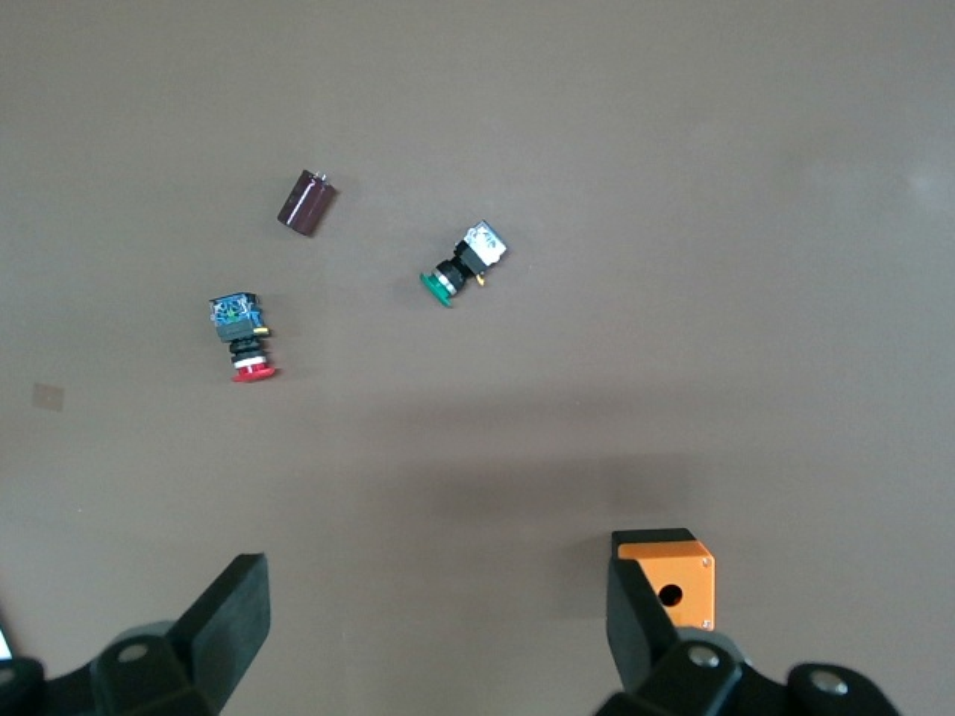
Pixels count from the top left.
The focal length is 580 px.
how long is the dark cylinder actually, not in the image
Tip to tip, the dark cylinder measures about 5.3 cm.
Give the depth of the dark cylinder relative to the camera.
The range from the camera to the dark cylinder is 51.0 cm.
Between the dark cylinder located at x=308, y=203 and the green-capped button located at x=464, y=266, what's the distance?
The dark cylinder and the green-capped button sit about 14.9 cm from each other.
